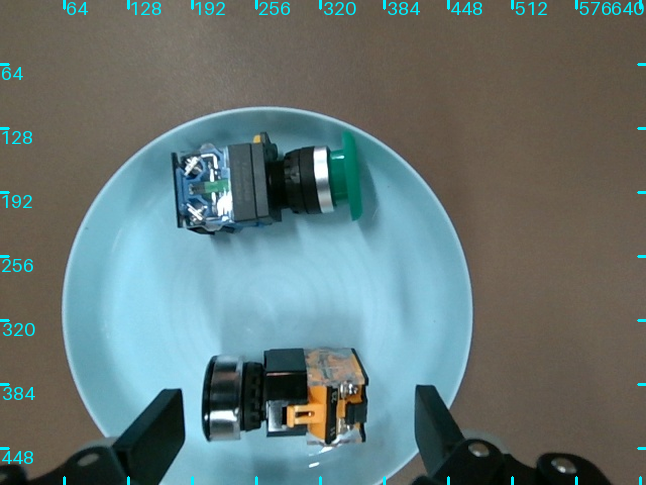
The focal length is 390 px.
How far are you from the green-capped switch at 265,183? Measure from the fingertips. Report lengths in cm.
8.9 cm.
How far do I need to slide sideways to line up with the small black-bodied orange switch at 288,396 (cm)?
0.5 cm left.
